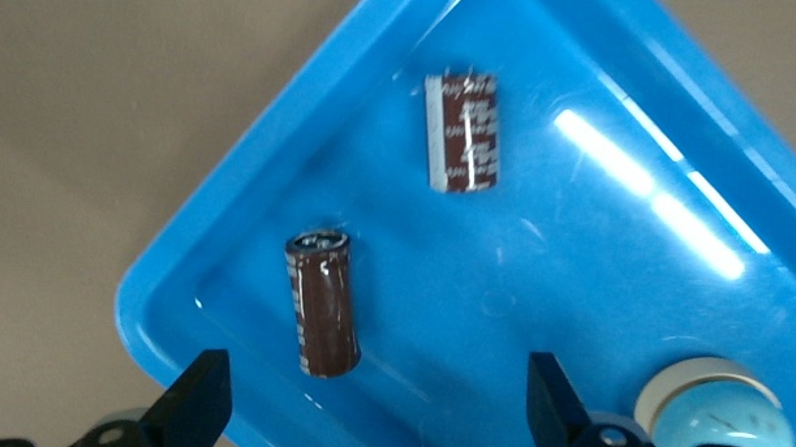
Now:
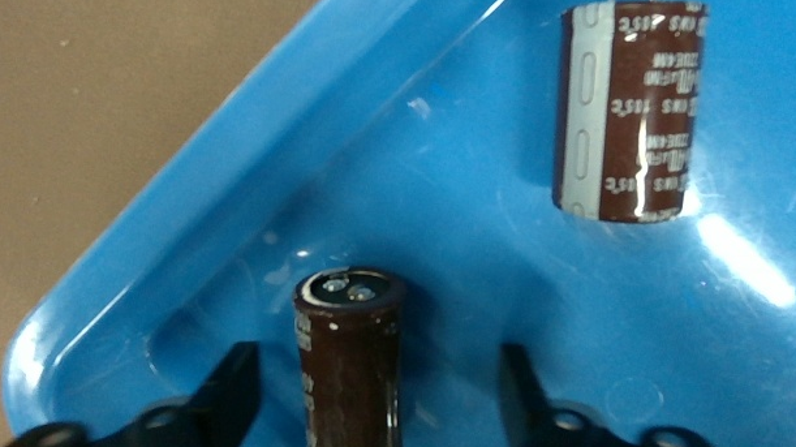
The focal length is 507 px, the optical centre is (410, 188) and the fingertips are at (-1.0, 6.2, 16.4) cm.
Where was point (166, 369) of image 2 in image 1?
[207, 304]
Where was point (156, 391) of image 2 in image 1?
[203, 319]
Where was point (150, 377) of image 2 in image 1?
[198, 311]
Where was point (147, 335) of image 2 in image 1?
[194, 284]
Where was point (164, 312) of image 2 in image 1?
[206, 267]
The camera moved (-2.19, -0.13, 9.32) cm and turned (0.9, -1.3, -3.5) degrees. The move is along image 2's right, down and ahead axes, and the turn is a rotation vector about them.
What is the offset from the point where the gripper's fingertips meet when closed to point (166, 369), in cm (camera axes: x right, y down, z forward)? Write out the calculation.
Same point in image 1: (207, 304)
Lens distortion: small
Corrected for the turn = (207, 304) rotated by (-0.9, 1.3, 3.5) degrees = (213, 299)
Disparity in y = 299 - 369 = -70 px
Pixels from centre = 299 - 188 = 111 px
Depth = (focal length * move down - pixels from centre * move ahead) / disparity = (507 * (-0.13) - 111 * 9.32) / (-70) = (-65.91 - 1034.52) / (-70) = -1100.43 / (-70) = 15.7 cm
Right of the camera: about -7.7 cm
Down from the camera: about 5.7 cm
Offset = (right, down, depth) - fingertips = (-7.7, 5.7, 15.7) - (-1.0, 6.2, 16.4) = (-6.7, -0.5, -0.7) cm
Between the fingers? no
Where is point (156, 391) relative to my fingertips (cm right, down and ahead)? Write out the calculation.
Same point in image 1: (203, 319)
Lens distortion: small
Corrected for the turn = (203, 319) rotated by (-0.9, 1.3, 3.5) degrees = (208, 314)
Disparity in y = 314 - 391 = -77 px
Pixels from centre = 314 - 188 = 126 px
Depth = (focal length * move down - pixels from centre * move ahead) / disparity = (507 * (-0.13) - 126 * 9.32) / (-77) = (-65.91 - 1174.32) / (-77) = -1240.23 / (-77) = 16.1 cm
Right of the camera = (x - centre x) * depth / focal length = (156 - 410) * 16.1 / 507 = -8.1 cm
Down from the camera = (y - centre y) * depth / focal length = (391 - 188) * 16.1 / 507 = 6.4 cm
Offset = (right, down, depth) - fingertips = (-8.1, 6.4, 16.1) - (-1.0, 6.2, 16.4) = (-7.1, 0.2, -0.3) cm
Between the fingers? no
